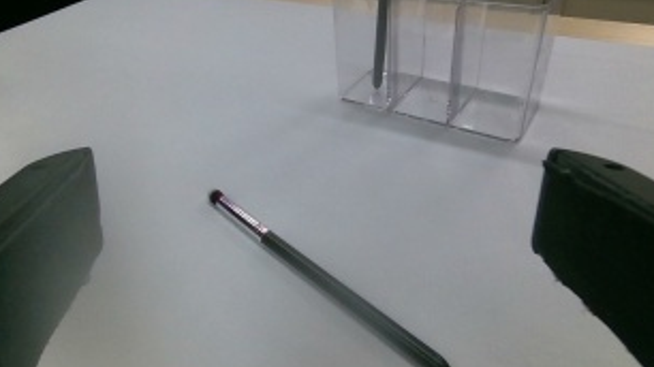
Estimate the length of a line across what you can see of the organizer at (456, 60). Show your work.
Actual size ≈ 12.7 cm
Edges: (336, 36), (549, 44)
Size in the image = √((549 - 336)² + (44 - 36)²) = 213 px
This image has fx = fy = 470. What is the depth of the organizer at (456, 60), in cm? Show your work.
Depth = focal length · actual size / size in the image = 470 · 12.7 / 213 = 28.0 cm
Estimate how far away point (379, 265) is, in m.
0.22
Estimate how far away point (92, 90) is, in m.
0.41
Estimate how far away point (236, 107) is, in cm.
35.5
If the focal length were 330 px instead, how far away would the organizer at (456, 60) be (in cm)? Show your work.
Depth = focal length · actual size / size in the image = 330 · 12.7 / 213 = 19.7 cm
